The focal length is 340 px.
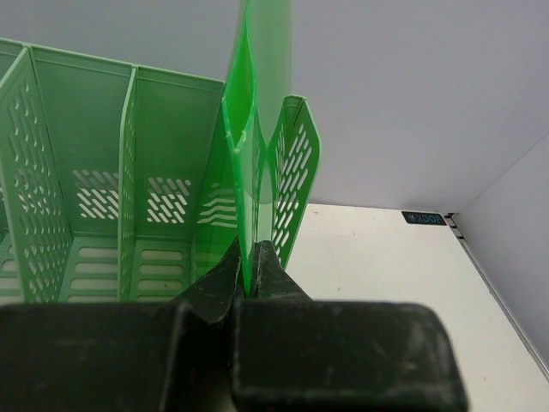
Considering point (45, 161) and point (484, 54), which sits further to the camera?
point (484, 54)

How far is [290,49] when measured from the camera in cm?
39.2

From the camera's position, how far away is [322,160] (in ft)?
1.873

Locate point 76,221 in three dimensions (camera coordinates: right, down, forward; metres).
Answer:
(-0.240, 0.015, 0.420)

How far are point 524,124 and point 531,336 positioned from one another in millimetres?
388

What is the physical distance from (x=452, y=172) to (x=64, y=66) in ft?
2.158

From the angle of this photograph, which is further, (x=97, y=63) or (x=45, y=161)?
(x=45, y=161)

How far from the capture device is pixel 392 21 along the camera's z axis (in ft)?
1.332

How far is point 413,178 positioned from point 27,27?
630 millimetres

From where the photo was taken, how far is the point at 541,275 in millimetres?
614

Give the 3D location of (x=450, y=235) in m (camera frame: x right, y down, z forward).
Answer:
(0.387, 0.056, 0.708)

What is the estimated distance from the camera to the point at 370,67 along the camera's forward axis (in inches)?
17.69

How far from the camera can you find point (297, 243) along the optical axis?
57.2cm

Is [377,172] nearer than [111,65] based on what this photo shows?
No

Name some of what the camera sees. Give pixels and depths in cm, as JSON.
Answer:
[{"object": "small dark rectangular label", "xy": [423, 218], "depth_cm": 71.9}, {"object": "large flat white counter", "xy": [386, 266], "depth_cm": 59.8}]

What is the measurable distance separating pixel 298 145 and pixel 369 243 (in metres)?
0.386

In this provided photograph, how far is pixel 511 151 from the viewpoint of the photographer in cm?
64.2

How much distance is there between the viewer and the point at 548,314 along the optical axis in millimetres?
601
